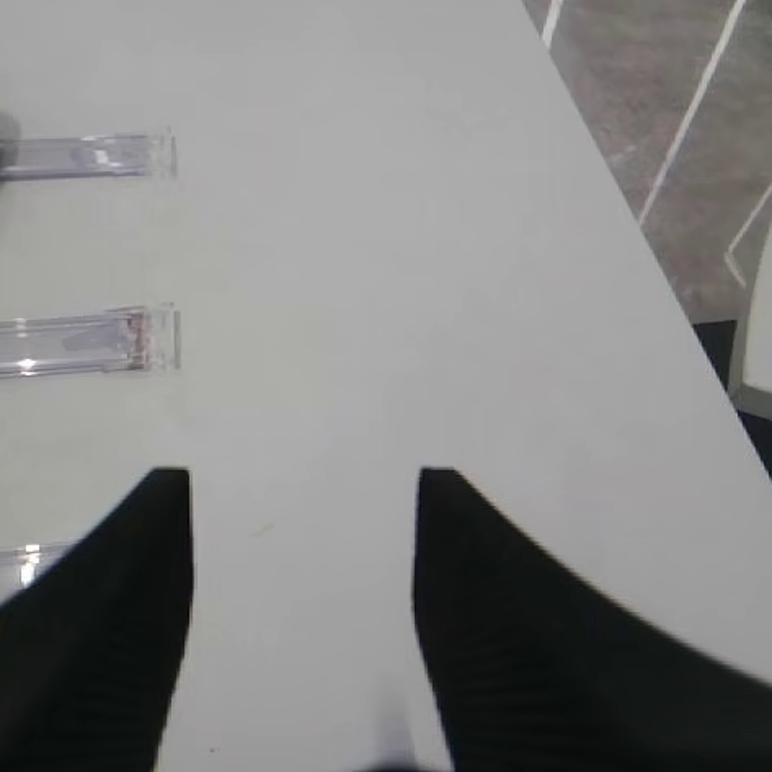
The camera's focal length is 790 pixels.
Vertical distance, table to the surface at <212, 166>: 0.000 metres
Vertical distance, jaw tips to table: 0.209 metres
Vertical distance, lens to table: 0.321 metres
